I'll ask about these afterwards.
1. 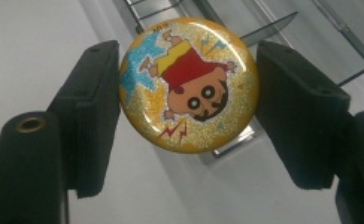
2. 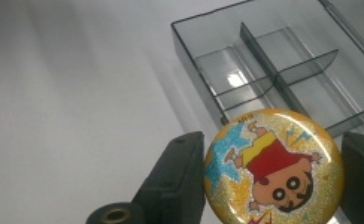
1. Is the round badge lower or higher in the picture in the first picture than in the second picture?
higher
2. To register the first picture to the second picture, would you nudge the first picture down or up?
down
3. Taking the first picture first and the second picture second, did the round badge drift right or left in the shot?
right
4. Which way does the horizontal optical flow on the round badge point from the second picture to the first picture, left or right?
left
